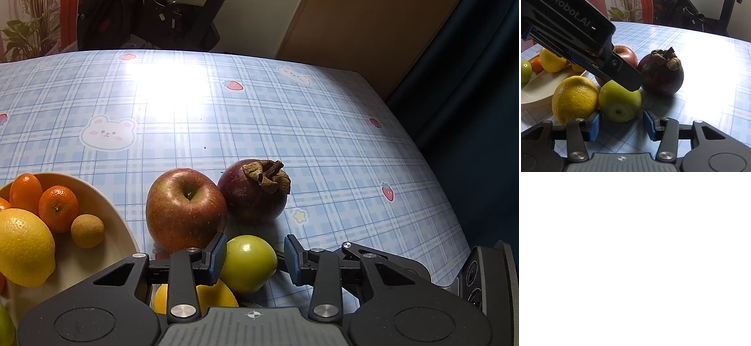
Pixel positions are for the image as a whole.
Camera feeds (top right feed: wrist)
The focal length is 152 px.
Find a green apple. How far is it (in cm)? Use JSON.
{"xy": [620, 102], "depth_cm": 14.2}
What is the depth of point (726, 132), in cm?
15.2
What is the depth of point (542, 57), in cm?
25.4
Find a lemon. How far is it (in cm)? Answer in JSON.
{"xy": [574, 99], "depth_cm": 15.3}
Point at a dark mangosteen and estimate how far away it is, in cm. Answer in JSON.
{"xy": [662, 74], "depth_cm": 17.5}
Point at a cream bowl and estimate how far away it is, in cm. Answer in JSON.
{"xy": [528, 93], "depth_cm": 24.5}
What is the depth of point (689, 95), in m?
0.22
